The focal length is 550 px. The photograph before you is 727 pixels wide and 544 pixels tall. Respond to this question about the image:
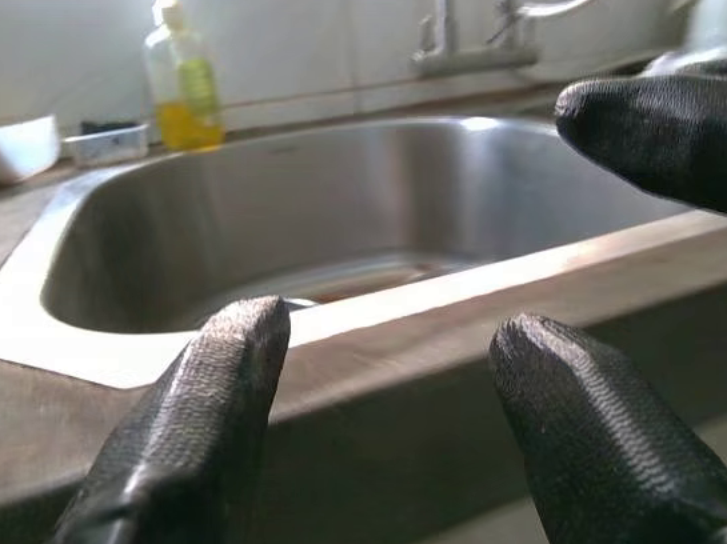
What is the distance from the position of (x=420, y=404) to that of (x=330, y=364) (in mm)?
33

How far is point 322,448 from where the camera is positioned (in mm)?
165

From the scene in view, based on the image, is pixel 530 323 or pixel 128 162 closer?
pixel 530 323

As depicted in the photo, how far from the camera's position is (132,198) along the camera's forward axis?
0.54 m

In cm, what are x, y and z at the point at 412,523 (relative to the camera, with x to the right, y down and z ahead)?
(1.7, 8.8, 19.1)

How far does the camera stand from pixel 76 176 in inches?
21.03

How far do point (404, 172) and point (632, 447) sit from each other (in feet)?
2.09

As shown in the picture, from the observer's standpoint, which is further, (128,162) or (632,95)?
(128,162)

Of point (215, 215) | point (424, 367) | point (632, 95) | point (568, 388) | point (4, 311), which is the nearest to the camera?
point (568, 388)

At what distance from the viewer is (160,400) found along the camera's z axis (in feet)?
0.22

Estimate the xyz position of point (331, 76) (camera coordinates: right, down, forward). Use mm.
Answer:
(-42, -253, 700)

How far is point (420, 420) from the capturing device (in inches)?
6.81

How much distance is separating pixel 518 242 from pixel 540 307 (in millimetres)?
433

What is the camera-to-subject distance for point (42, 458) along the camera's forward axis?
0.16 m

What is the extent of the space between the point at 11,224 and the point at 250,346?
415 mm

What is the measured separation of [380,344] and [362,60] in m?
0.60

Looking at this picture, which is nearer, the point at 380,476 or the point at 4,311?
the point at 380,476

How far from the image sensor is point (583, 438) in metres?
0.07

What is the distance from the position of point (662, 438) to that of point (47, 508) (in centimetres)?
15.0

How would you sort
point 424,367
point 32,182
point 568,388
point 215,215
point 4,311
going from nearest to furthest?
point 568,388 → point 424,367 → point 4,311 → point 32,182 → point 215,215

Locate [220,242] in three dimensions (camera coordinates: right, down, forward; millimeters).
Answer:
(-170, -35, 644)

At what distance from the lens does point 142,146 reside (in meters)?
0.58

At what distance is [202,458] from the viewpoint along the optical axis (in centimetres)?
6.0
